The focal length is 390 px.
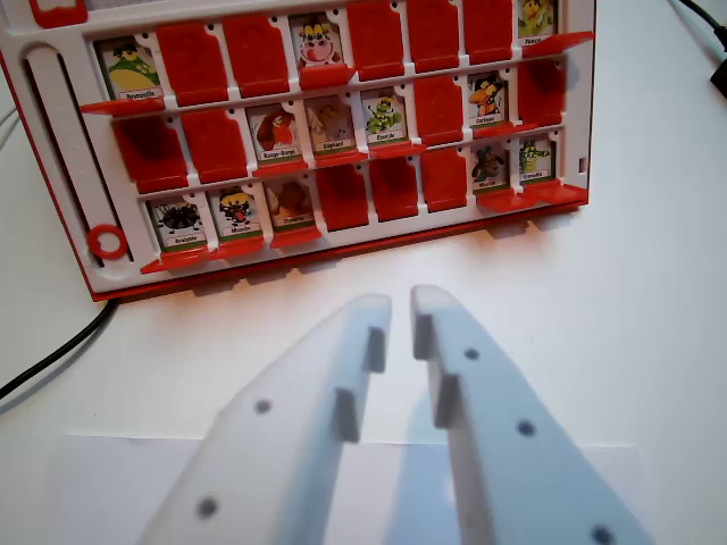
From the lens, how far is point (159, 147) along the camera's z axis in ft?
0.669

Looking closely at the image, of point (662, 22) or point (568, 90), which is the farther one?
point (662, 22)

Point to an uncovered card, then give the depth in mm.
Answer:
(275,132), 219 mm

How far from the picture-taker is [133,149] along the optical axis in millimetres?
202

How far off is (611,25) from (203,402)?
416 millimetres

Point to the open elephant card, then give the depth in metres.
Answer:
(329, 125), 0.223 metres

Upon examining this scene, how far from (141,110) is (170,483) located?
18.3cm

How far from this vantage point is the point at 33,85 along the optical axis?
18.6 cm

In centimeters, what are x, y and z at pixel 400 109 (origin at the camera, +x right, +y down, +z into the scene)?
(1.9, -8.7, 22.6)

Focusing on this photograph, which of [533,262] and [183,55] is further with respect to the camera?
[533,262]

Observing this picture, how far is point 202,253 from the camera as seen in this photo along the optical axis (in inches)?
8.57

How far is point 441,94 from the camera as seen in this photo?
0.729ft

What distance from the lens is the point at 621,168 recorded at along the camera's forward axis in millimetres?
277

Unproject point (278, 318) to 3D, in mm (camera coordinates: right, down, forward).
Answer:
(-52, 34, 232)

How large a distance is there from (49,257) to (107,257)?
0.192ft

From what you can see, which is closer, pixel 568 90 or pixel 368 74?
pixel 368 74

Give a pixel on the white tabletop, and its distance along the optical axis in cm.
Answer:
[636,318], 23.5 cm

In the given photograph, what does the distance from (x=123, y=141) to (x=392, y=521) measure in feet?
0.757

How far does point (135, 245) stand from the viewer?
216mm

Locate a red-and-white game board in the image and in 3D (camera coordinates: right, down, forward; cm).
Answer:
[68,170], at (-15.3, -4.6, 20.2)

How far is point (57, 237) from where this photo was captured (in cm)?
24.7
